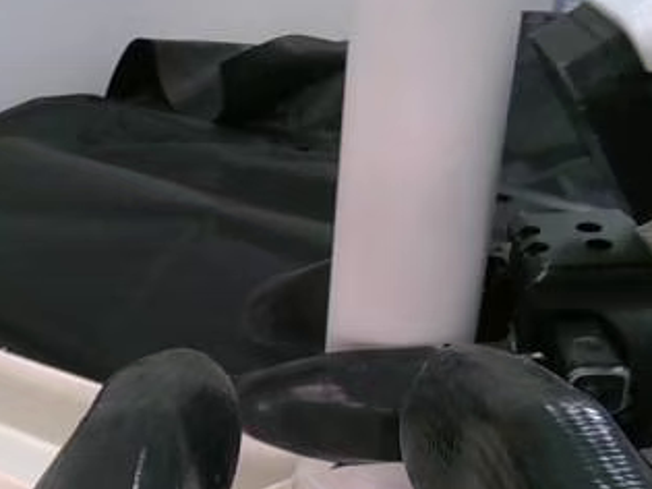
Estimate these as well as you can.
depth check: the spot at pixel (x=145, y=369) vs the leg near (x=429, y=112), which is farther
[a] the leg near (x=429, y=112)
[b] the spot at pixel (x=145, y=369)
[a] the leg near (x=429, y=112)
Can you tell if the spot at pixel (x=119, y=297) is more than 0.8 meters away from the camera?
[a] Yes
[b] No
[b] No
